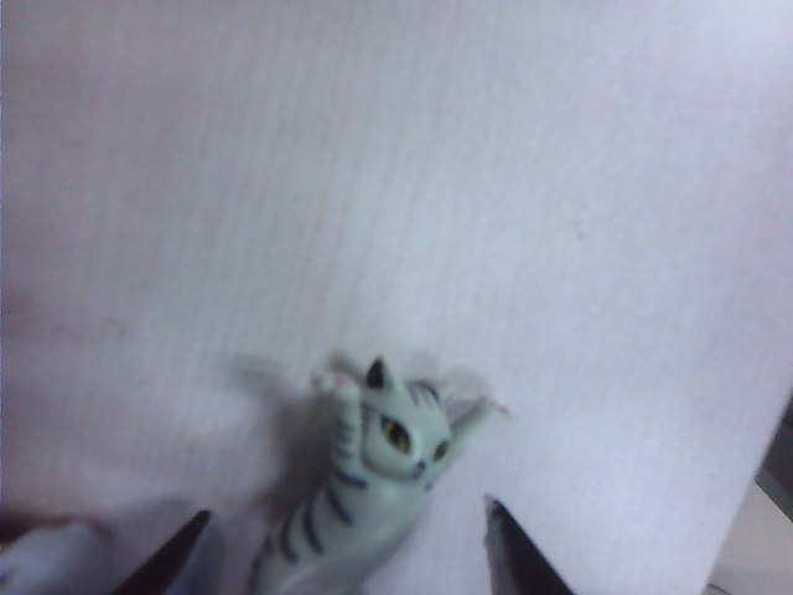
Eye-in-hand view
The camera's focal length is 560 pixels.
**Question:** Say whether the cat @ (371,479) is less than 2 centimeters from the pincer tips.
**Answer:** Yes

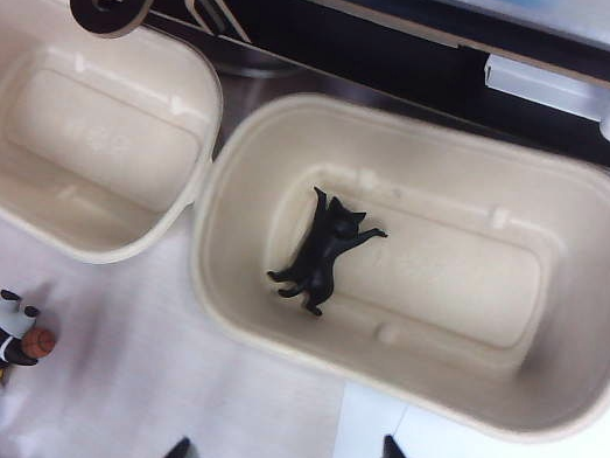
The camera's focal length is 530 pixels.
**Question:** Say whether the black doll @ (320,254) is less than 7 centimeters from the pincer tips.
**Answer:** No

